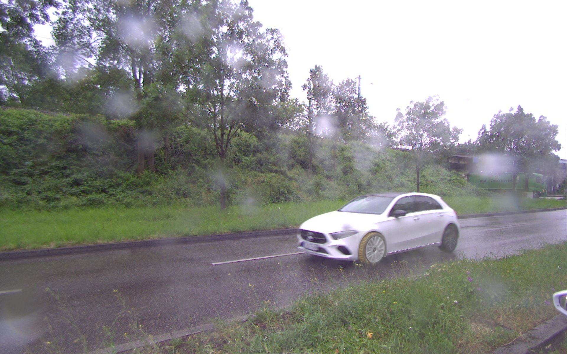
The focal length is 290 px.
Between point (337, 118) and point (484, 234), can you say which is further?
point (337, 118)

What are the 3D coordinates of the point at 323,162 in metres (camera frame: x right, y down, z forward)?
(3.50, -1.42, 26.61)

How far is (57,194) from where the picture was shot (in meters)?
13.1

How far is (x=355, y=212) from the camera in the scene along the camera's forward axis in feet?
22.6

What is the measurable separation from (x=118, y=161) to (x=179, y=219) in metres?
7.96

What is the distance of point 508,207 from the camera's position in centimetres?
1955

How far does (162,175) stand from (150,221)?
794cm

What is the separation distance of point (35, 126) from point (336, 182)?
2017 cm

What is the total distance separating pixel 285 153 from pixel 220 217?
11246 millimetres

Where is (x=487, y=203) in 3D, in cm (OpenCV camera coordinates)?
(1351, 159, 1949)

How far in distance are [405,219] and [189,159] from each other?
1595 cm

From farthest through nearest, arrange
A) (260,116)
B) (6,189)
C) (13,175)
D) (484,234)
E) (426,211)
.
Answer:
(13,175)
(6,189)
(260,116)
(484,234)
(426,211)

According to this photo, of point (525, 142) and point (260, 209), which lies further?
point (525, 142)

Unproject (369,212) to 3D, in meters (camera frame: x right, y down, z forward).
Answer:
(1.91, 0.72, 6.63)

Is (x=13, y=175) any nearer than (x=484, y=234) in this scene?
No

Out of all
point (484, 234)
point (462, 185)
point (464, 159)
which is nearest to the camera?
point (484, 234)

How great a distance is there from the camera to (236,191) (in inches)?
695

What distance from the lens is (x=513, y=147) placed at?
29.5m

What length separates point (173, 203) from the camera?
14.6 m

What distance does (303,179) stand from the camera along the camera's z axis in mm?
22017

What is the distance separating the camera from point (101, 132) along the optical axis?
18.4 meters

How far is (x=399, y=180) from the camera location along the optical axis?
27.0 metres

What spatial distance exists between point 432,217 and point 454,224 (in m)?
0.84
